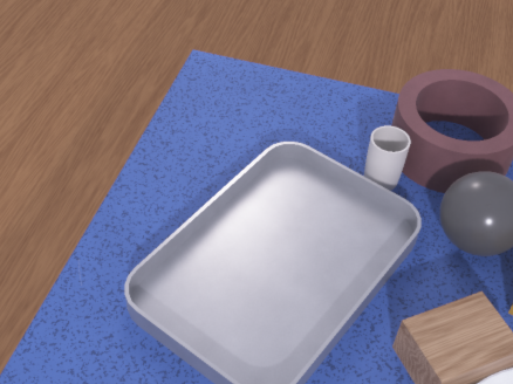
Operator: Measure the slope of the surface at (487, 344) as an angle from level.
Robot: 0°
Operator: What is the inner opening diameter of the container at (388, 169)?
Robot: 2.8 cm
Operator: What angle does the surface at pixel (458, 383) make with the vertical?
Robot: 0°
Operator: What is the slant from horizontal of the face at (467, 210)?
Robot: 51°
